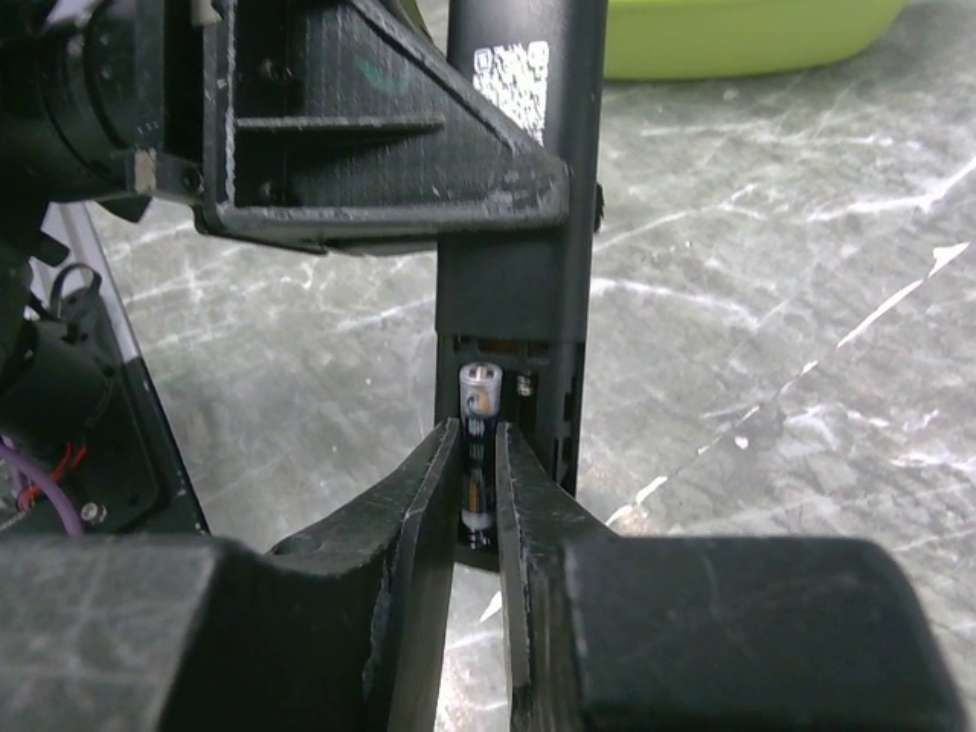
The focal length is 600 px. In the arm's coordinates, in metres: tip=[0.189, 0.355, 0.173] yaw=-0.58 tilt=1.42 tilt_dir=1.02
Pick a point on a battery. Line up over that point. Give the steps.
Battery: pixel (479, 380)
Going straight down, the gripper lands at: (477, 437)
Offset right in the picture ~ 0.003 m
Offset up in the picture ~ 0.009 m
Picture right, in the arm's axes = (cos(yaw), sin(yaw)) = (cos(-0.58), sin(-0.58)) = (0.836, -0.548)
Picture up, in the arm's axes = (-sin(yaw), cos(yaw)) = (0.548, 0.836)
Move = offset right * picture right + offset up * picture up = 0.003 * (0.836, -0.548) + 0.009 * (0.548, 0.836) = (0.007, 0.006) m
New position = tip + move = (0.189, 0.355) + (0.007, 0.006) = (0.196, 0.361) m
Distance to move = sqrt(0.007**2 + 0.006**2) = 0.009 m
Lined up before the move (within 0.02 m)? 0.009 < 0.02, so yes
